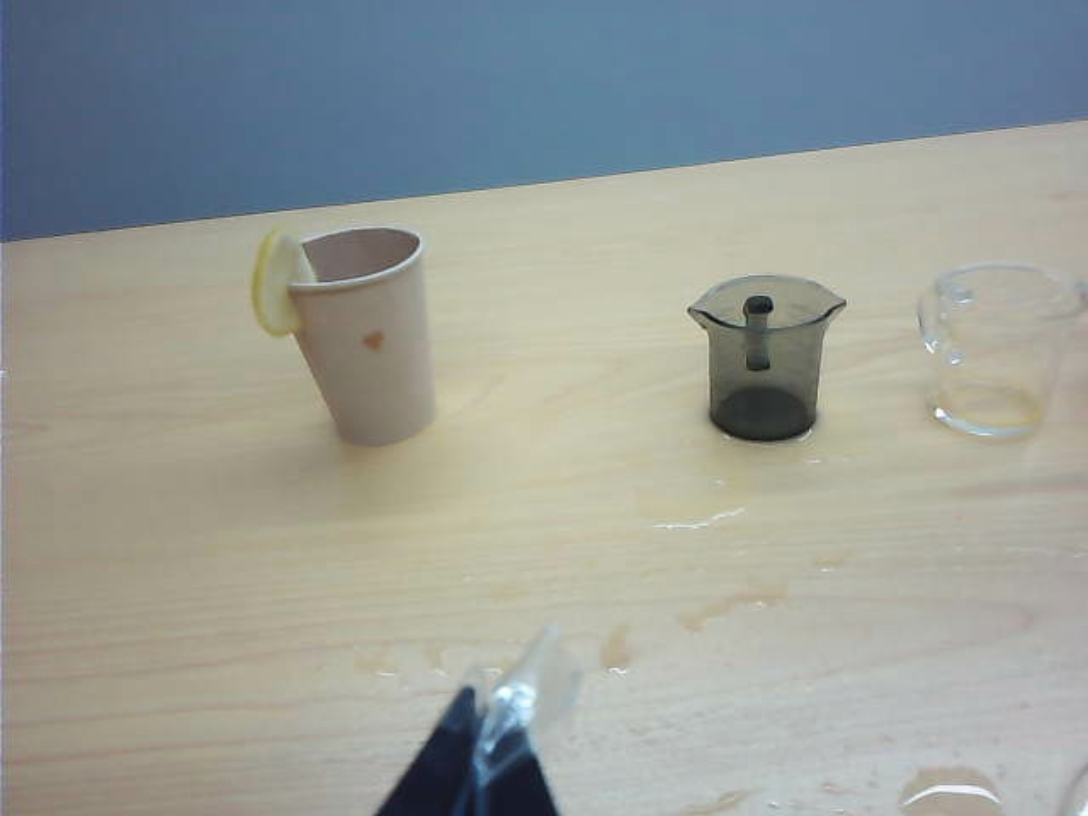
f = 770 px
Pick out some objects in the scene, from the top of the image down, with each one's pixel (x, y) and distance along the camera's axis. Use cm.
1. lemon slice: [281, 260]; 33.2 cm
2. gray transparent measuring cup: [765, 334]; 33.0 cm
3. clear glass cup: [995, 335]; 35.6 cm
4. white paper cup: [364, 337]; 35.7 cm

